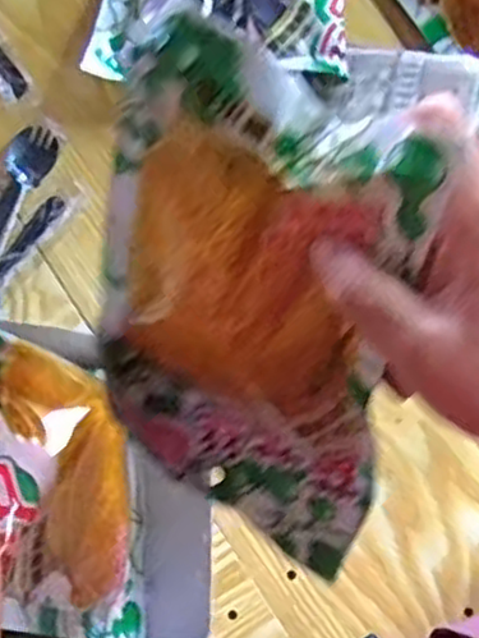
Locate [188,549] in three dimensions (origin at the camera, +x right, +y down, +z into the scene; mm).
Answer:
(-30, 136, 517)

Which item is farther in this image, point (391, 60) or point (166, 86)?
point (391, 60)

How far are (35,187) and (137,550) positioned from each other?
0.254 metres

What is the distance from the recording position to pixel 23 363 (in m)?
0.403

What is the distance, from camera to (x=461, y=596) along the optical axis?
50.6 centimetres

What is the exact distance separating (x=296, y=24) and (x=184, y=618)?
1.237ft

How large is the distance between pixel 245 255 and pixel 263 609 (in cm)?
26.1

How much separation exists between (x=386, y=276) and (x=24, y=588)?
0.207 meters

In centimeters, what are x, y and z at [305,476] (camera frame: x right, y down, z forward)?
(3.0, 7.1, 39.8)

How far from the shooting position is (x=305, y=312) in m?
0.333

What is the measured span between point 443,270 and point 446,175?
30 millimetres

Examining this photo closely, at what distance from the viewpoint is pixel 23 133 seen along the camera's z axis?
0.619 metres

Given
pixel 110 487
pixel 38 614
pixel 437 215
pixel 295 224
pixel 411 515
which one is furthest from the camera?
pixel 411 515

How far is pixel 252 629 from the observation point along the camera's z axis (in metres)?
0.504

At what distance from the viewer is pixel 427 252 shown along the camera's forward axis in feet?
0.968

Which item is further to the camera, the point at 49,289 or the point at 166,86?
the point at 49,289

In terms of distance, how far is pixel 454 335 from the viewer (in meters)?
0.289

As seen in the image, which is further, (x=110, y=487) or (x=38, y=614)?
(x=110, y=487)

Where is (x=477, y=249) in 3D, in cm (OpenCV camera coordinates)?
(7.7, -2.2, 28.9)

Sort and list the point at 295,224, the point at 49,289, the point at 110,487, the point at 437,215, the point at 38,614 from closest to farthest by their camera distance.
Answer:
the point at 437,215
the point at 295,224
the point at 38,614
the point at 110,487
the point at 49,289

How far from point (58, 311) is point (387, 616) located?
283 millimetres

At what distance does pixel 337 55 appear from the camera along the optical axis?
0.583 meters

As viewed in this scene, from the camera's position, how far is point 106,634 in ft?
1.501
